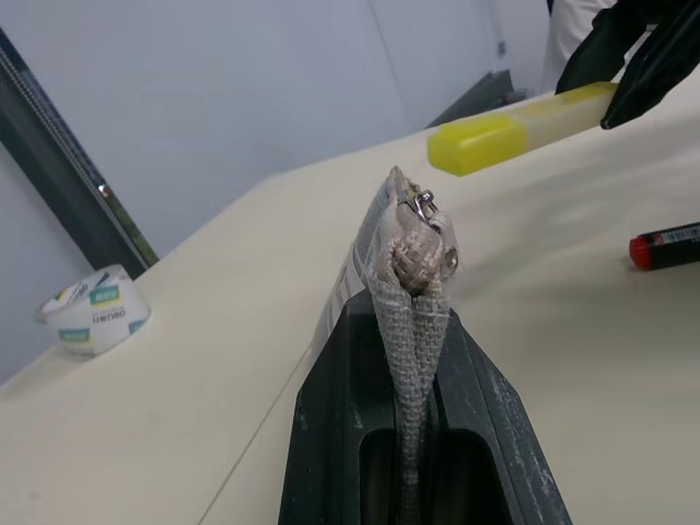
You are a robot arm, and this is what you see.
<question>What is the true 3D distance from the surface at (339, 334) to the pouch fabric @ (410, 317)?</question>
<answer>14 mm</answer>
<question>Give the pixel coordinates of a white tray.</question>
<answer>I don't see a white tray.</answer>
